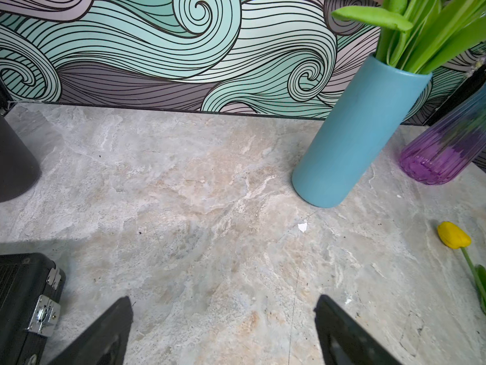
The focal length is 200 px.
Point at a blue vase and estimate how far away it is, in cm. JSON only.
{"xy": [383, 90], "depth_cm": 23.4}
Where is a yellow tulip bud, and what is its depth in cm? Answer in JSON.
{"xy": [454, 237], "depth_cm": 34.8}
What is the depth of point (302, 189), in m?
0.37
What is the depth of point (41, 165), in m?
0.36
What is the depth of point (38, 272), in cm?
20.2
